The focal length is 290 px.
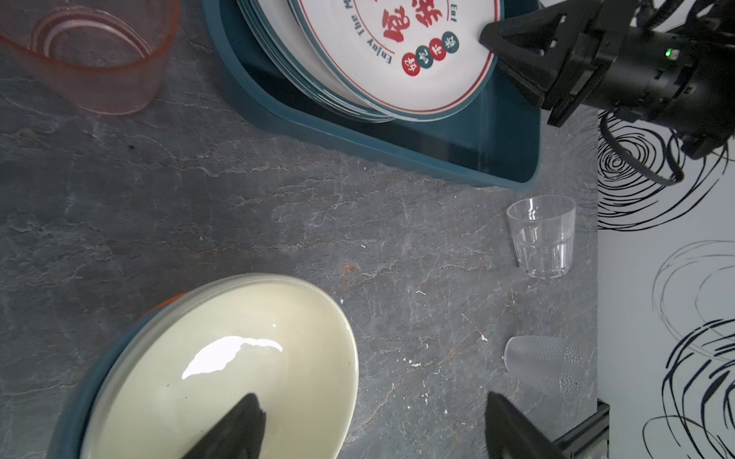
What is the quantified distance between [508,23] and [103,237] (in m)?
0.346

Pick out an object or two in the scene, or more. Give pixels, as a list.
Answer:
- frosted clear tumbler (543, 365)
- pink see-through tumbler (73, 50)
- upright clear tumbler (541, 236)

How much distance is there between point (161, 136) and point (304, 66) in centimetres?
10.6

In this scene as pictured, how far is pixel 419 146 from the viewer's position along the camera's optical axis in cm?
32.8

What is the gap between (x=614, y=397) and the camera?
2.023 ft

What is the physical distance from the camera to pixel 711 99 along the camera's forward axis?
0.213 meters

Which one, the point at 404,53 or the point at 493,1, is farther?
the point at 493,1

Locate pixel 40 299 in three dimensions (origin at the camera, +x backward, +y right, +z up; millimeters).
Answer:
(-165, -181, -36)

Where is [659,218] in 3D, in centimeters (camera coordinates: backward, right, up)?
(-59.2, 60.8, 2.0)

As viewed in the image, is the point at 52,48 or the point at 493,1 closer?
the point at 52,48

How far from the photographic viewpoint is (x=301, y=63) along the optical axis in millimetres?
212

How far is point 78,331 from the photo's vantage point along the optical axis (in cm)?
17.2

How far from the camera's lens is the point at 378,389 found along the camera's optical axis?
0.287m

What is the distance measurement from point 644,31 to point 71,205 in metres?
0.409

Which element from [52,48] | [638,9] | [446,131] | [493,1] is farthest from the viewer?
[446,131]

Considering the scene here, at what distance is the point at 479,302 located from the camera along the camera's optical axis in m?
0.384

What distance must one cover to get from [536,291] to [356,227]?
0.358 metres

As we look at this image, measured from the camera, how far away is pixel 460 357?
0.359 m
